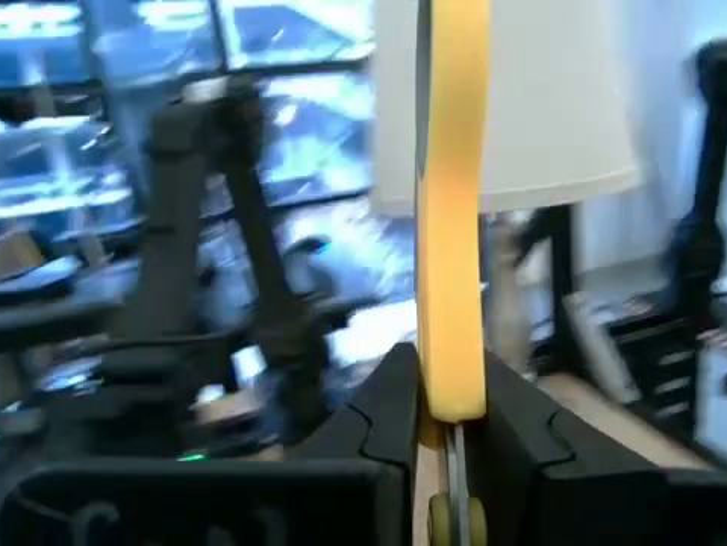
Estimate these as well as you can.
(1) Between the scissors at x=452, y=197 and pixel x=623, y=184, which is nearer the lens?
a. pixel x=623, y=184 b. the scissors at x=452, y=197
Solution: b. the scissors at x=452, y=197
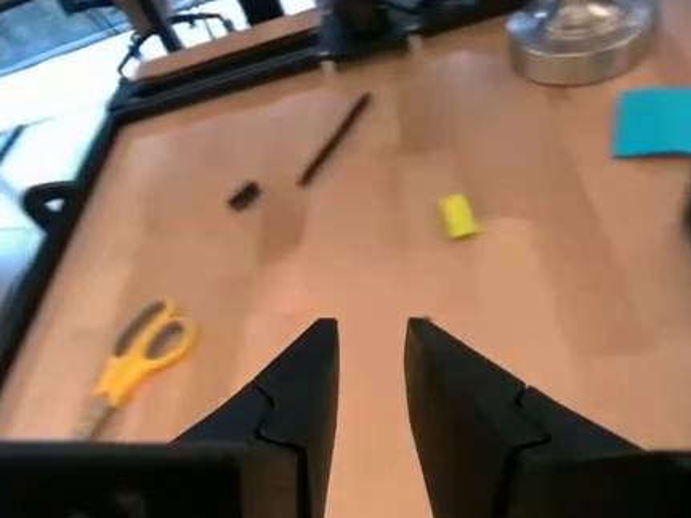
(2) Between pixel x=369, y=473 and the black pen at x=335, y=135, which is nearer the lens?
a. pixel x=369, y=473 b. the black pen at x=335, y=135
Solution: a. pixel x=369, y=473
